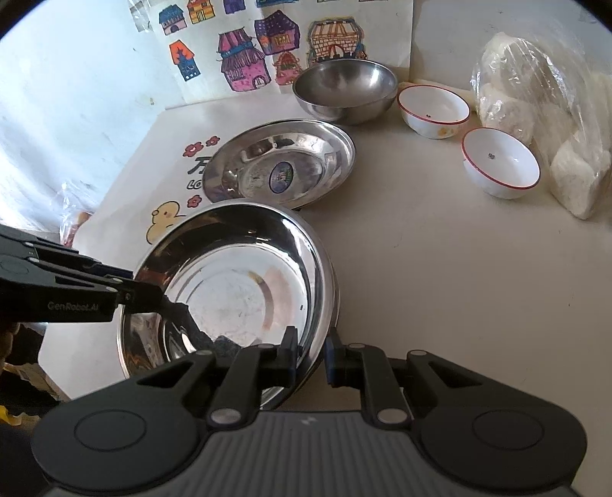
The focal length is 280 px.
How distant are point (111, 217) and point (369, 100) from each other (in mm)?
381

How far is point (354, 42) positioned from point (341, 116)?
0.136 m

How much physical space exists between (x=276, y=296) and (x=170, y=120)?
17.09 inches

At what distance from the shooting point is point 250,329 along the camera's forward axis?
17.3 centimetres

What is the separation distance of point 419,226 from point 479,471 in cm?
23.0

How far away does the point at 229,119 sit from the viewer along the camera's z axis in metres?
0.374

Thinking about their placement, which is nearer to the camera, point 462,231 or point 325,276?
point 325,276

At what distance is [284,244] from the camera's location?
182 mm

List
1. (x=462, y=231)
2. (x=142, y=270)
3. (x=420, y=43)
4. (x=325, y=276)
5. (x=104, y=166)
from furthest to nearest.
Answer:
(x=104, y=166) → (x=420, y=43) → (x=462, y=231) → (x=142, y=270) → (x=325, y=276)

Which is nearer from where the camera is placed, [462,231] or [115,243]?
[462,231]

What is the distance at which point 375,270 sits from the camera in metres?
0.230

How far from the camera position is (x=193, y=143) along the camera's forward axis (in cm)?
36.4

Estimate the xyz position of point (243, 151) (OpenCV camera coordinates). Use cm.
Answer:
(-7.9, -13.7, 31.0)

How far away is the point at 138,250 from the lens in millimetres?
289

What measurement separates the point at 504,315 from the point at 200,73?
526mm

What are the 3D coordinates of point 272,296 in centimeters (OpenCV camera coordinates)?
(-2.4, 1.9, 17.8)

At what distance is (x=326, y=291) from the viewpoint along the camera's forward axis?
145mm

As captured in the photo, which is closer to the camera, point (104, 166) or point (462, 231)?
point (462, 231)

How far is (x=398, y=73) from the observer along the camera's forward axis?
12.17 inches

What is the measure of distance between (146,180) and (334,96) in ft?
0.937

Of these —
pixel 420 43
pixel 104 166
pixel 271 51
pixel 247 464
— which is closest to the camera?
pixel 247 464

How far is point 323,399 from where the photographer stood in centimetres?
18.9

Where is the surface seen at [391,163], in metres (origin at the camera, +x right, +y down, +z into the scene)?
(0.086, -0.111, 0.281)
